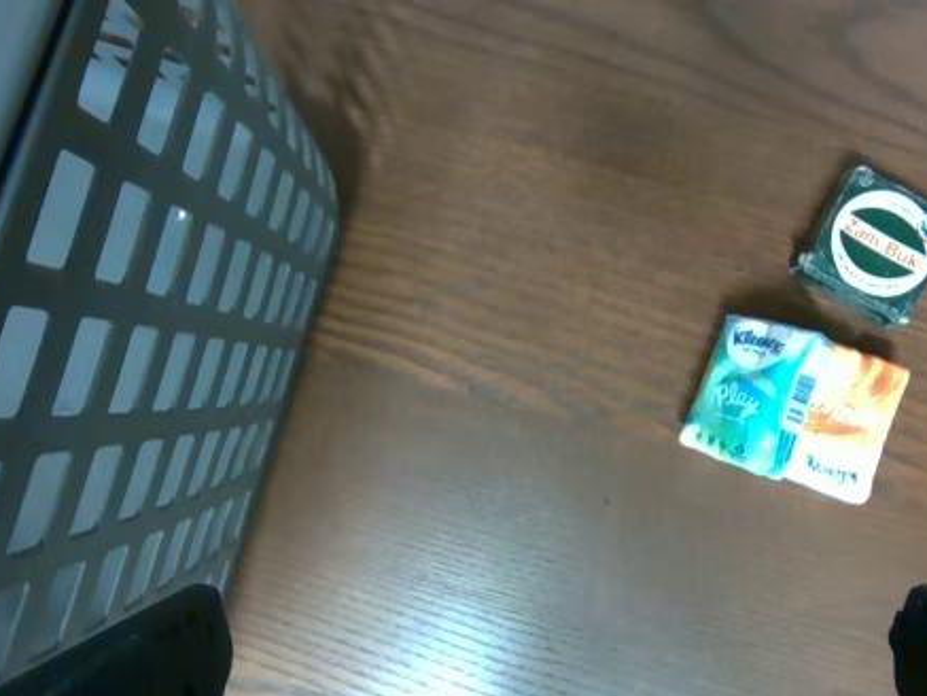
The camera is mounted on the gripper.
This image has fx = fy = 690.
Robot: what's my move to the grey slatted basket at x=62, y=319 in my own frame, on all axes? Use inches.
Left: 4.7 inches, up: 0.5 inches, forward: 3.4 inches
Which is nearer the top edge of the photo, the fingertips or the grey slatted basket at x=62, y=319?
The grey slatted basket at x=62, y=319
